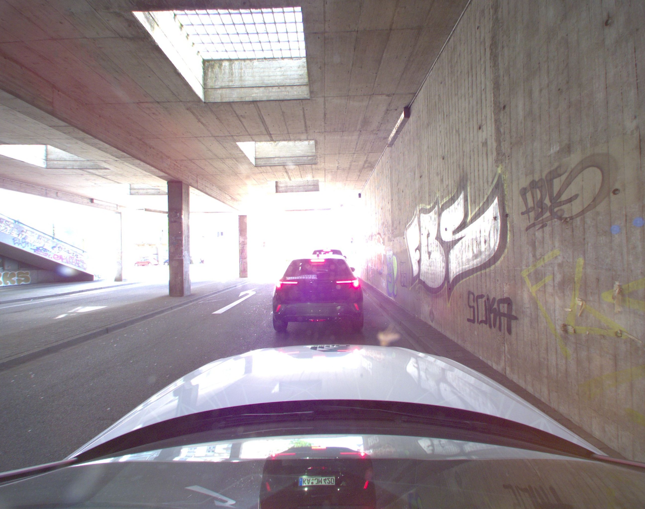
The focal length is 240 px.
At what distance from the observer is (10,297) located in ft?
32.0

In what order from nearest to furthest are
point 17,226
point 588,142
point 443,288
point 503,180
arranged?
point 588,142 < point 503,180 < point 443,288 < point 17,226

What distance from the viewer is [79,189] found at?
38.4 feet

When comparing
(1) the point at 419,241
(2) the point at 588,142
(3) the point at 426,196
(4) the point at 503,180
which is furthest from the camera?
(1) the point at 419,241

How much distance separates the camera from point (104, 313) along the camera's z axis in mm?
6113

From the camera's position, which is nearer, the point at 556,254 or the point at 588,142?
the point at 588,142

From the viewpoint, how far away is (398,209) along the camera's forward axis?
6679 mm

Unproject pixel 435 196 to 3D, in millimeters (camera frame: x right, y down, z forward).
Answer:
(1997, -1027, 4455)

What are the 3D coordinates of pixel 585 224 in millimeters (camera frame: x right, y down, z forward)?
(2046, -228, 1908)

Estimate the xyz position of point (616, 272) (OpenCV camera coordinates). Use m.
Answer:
(2.06, 0.13, 1.71)

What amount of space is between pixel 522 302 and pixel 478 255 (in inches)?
34.0

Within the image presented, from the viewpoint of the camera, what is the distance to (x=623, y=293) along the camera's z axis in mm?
1669

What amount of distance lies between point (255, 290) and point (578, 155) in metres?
10.3

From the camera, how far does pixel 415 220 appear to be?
5494mm

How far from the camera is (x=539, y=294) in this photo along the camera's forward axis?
7.65 feet

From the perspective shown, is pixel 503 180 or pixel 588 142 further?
pixel 503 180

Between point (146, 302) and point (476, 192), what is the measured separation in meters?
8.98

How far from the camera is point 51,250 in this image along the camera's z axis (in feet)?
43.2

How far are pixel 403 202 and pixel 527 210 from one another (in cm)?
396

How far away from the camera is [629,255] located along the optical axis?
64.6 inches

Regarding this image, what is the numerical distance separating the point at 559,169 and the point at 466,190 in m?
1.36

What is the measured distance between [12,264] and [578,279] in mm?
21883

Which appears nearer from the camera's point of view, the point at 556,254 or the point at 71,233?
the point at 556,254
